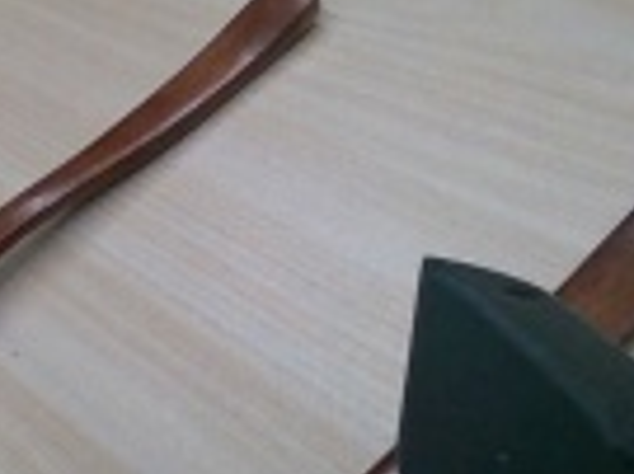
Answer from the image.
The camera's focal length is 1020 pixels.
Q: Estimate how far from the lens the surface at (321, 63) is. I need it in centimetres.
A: 23.3
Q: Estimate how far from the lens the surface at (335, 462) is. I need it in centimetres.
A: 17.1
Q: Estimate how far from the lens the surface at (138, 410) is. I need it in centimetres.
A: 18.0
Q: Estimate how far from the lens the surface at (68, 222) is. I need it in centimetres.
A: 21.1
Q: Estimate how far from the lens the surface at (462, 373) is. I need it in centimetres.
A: 9.6
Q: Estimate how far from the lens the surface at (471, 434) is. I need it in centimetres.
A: 9.5
